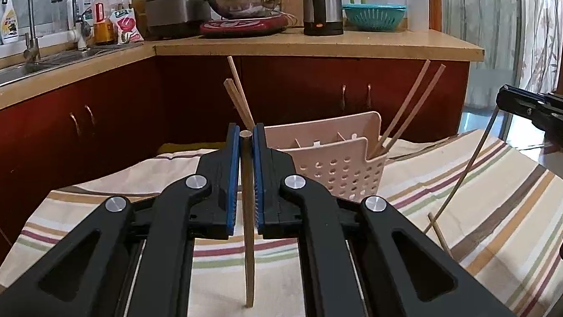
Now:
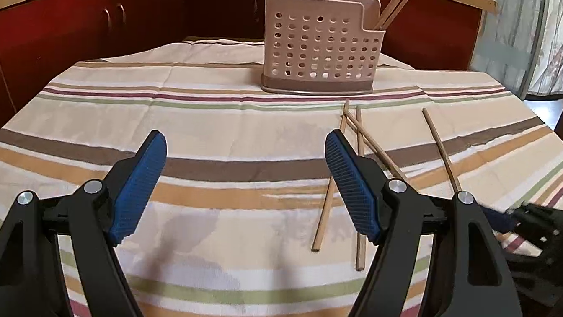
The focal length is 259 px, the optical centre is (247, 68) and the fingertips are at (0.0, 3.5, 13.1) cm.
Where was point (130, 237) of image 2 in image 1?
out of view
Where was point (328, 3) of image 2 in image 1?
[329, 148]
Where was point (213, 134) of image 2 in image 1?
[218, 300]
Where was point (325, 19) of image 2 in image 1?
[325, 162]
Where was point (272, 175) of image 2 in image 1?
out of view
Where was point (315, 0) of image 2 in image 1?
[315, 147]
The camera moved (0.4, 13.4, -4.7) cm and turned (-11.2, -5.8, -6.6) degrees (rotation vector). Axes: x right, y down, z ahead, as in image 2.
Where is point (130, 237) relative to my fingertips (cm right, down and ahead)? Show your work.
In image 1: out of view, so can't triangulate
Estimated depth ~ 16.3 cm
Right of the camera ~ -9.6 cm
Down from the camera ~ 13.9 cm
Offset = (right, down, depth) - fingertips = (-9.6, 13.9, 16.3) - (0.0, 3.5, 13.1) = (-9.6, 10.4, 3.2) cm
Would closing now pinch that exact spot? no
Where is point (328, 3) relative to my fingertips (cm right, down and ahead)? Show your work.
In image 1: (329, 148)
Lens distortion: too large to triangulate
Estimated depth ~ 32.4 cm
Right of the camera ~ 10.8 cm
Down from the camera ~ -8.6 cm
Offset = (right, down, depth) - fingertips = (10.8, -8.6, 32.4) - (0.0, 3.5, 13.1) = (10.8, -12.1, 19.3) cm
Would closing now pinch that exact spot? no
